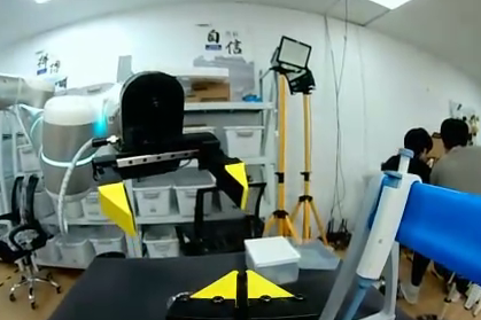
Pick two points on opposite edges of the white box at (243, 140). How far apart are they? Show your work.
Actual span: about 23.4 cm
Opposite edges: (243, 127), (244, 158)
Apparent span = sqrt((244 - 243)^2 + (158 - 127)^2) = 31 px
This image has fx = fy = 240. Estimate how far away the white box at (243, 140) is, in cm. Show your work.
Distance from the camera = focal length * actual span / apparent span = 240 * 23.4 / 31 = 181.2 cm
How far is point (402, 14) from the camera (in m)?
1.777
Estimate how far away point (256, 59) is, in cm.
218.8
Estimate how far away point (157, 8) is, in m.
1.918
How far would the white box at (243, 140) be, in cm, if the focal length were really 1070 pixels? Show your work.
Distance from the camera = focal length * actual span / apparent span = 1070 * 23.4 / 31 = 807.7 cm
